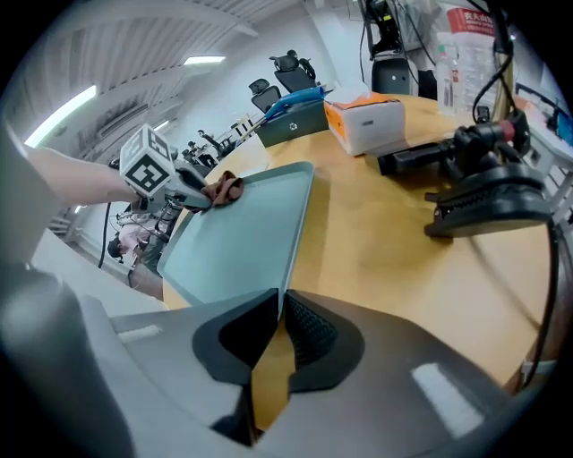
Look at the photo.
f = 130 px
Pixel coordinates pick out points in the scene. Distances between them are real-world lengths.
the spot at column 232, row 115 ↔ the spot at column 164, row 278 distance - 4.70 meters
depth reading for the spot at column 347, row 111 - 0.13 meters
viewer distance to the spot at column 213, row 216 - 0.26 meters
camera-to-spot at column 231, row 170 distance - 0.42 meters
